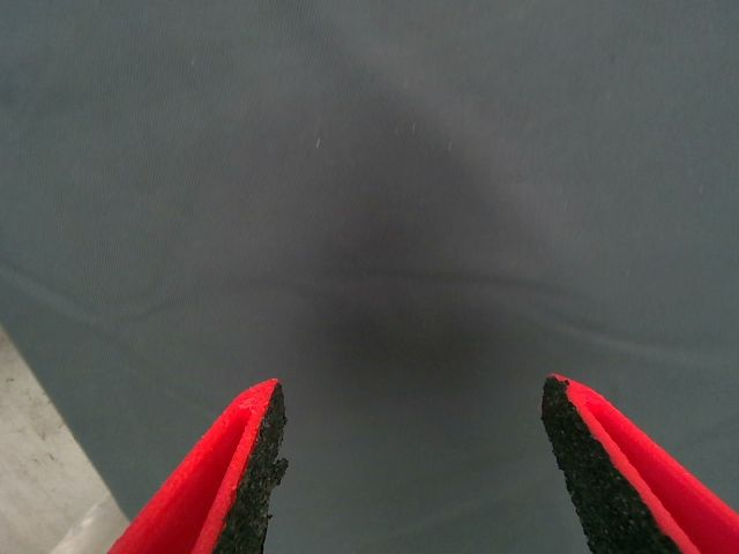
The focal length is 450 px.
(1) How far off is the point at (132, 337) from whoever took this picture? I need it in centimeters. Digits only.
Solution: 22.3
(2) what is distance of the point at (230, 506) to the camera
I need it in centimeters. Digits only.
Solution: 6.1
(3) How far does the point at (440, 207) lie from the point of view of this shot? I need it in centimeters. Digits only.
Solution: 18.7
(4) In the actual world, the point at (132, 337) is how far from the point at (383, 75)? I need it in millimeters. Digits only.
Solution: 174
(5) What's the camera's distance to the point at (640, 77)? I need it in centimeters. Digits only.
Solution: 16.7
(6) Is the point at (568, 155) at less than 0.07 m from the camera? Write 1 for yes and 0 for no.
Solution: 0
